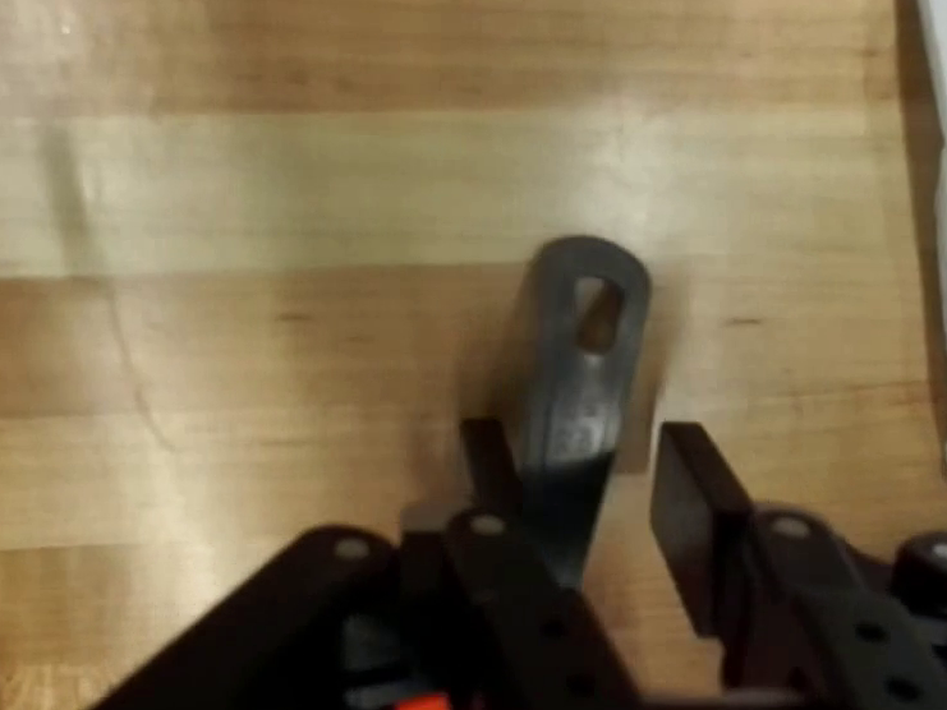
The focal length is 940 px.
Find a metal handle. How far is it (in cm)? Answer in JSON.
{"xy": [579, 402], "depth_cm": 16.6}
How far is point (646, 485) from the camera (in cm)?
18.5
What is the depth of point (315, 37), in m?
0.152
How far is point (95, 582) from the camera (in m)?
0.178
